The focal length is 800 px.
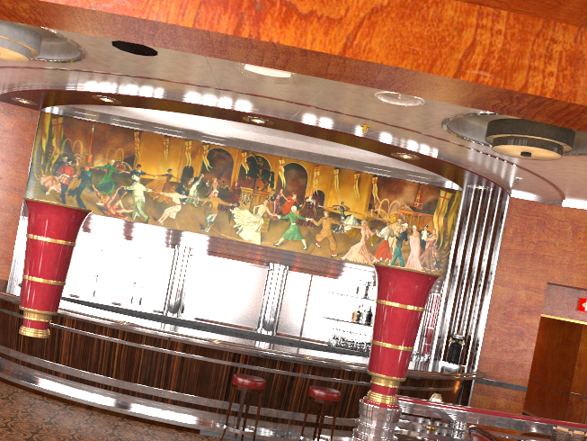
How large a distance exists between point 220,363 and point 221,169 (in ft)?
12.6

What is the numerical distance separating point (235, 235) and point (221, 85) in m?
3.94

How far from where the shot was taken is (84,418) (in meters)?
8.13

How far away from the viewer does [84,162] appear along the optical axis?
11.5 metres

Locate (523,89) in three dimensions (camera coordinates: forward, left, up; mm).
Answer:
(2166, -600, 340)

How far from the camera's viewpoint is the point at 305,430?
351 inches

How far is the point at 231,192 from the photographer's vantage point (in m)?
11.7

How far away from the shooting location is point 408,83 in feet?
7.44

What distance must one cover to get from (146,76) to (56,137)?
3804mm

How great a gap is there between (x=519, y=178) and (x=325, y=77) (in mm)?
8452

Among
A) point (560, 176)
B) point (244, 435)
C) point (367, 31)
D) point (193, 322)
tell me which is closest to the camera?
point (367, 31)

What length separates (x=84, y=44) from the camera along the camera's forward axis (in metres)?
7.33

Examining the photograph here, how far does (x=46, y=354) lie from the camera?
29.6 ft

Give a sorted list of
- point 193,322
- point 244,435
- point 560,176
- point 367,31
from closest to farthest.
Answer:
point 367,31 < point 244,435 < point 560,176 < point 193,322

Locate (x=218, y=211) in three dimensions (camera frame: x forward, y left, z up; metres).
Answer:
(11.64, 1.09, 0.14)

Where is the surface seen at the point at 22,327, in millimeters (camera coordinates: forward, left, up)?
(4331, 1510, -592)

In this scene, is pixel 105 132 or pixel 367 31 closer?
pixel 367 31

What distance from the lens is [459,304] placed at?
11647mm

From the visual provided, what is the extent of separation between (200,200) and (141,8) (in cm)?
959

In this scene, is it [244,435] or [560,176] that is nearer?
[244,435]

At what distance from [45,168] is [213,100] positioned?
12.6ft

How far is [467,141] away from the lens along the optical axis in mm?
8667
